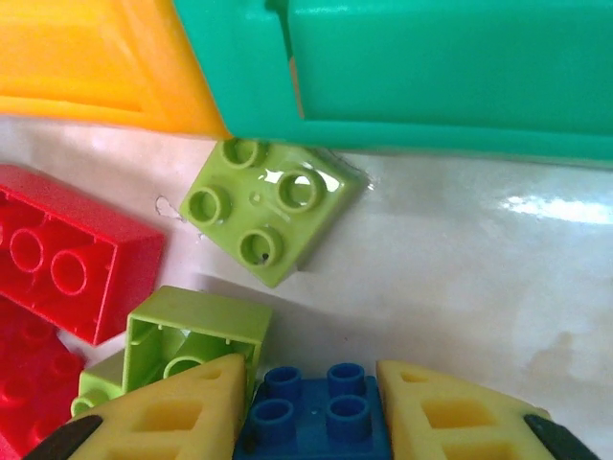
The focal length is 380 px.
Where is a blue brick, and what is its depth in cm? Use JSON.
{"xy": [320, 419], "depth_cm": 8.2}
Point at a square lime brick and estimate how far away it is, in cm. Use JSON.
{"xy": [262, 198], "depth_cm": 8.7}
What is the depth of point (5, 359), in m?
0.117
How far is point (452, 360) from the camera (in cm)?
9.9
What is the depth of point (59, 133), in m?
0.126
